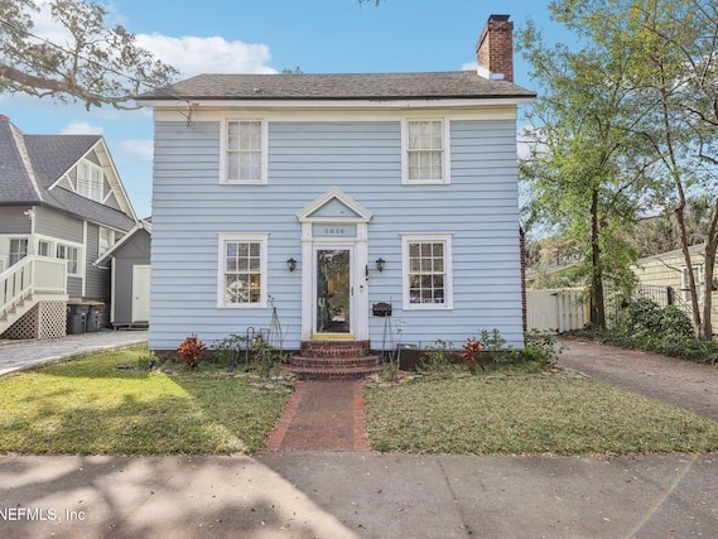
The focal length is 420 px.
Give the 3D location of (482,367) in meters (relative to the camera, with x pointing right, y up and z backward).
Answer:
(2.52, -2.01, -8.76)

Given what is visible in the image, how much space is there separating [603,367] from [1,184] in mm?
18684

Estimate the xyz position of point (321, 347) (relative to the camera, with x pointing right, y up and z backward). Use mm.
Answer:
(-796, -1624, -8812)

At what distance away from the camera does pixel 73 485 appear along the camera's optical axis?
363cm

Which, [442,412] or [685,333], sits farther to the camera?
[685,333]

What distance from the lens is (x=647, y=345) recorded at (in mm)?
12225

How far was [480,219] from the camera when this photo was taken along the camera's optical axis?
30.7 ft

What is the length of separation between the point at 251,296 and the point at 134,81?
5.57m

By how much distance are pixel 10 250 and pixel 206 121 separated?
9502 mm

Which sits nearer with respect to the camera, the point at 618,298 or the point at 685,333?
the point at 685,333

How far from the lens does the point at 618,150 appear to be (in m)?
13.1

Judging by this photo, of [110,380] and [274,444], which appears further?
[110,380]

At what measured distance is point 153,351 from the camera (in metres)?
9.13

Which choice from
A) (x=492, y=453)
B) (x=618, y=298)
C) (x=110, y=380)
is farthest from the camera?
(x=618, y=298)

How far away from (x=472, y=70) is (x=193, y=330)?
994 centimetres

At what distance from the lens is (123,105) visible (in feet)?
30.5

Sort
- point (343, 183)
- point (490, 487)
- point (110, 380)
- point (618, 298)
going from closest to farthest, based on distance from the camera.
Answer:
1. point (490, 487)
2. point (110, 380)
3. point (343, 183)
4. point (618, 298)

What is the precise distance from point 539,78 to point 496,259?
8753 millimetres

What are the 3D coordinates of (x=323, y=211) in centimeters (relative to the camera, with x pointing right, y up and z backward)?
(-78, 128, -930)

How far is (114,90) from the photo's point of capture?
9.39 metres

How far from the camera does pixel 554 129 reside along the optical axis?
14911 millimetres

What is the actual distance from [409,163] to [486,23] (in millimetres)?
4453

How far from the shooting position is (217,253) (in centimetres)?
925
